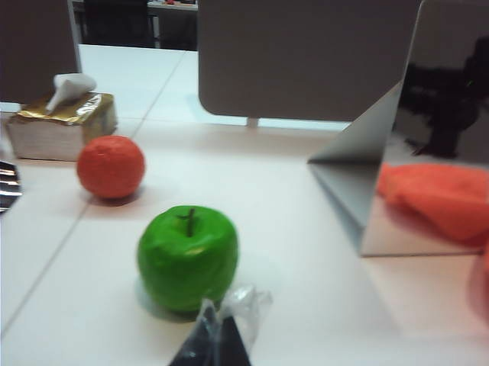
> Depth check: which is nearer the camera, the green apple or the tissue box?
It looks like the green apple is nearer.
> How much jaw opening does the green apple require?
7.7 centimetres or so.
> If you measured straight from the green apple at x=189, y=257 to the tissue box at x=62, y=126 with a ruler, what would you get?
Roughly 32.2 centimetres in a straight line.
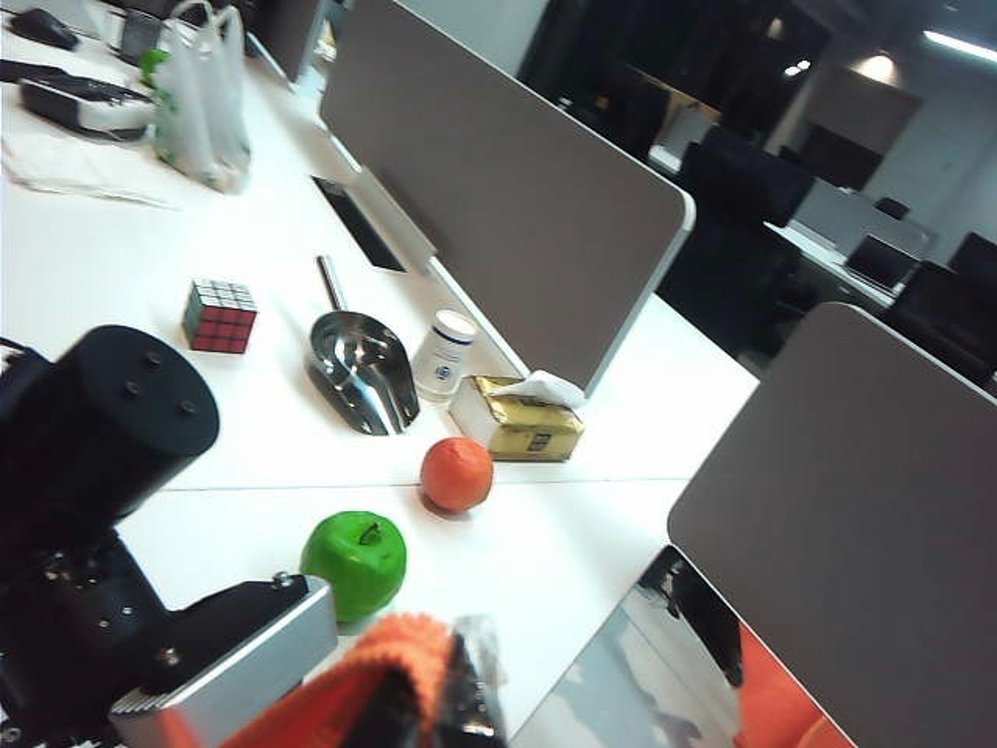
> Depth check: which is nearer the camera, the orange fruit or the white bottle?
It looks like the orange fruit is nearer.
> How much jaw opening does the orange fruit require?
7.2 centimetres or so.
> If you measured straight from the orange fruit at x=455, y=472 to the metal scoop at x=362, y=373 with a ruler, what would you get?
Roughly 20.1 centimetres in a straight line.
